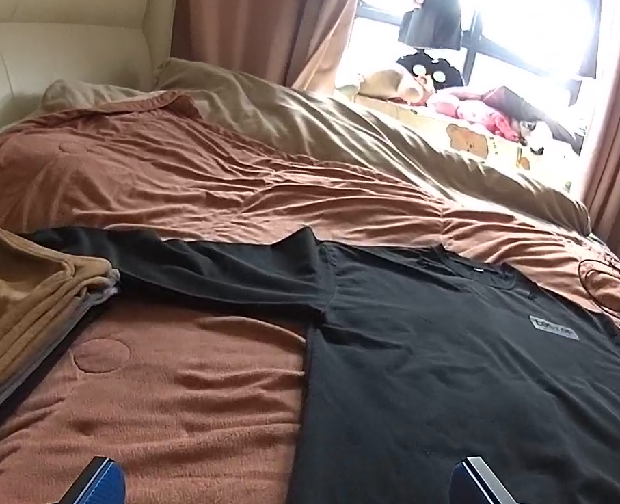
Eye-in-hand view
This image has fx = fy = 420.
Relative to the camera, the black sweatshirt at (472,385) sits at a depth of 40.8 cm.
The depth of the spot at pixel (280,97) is 124.5 cm.
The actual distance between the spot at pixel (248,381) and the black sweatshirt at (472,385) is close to 23.8 cm.
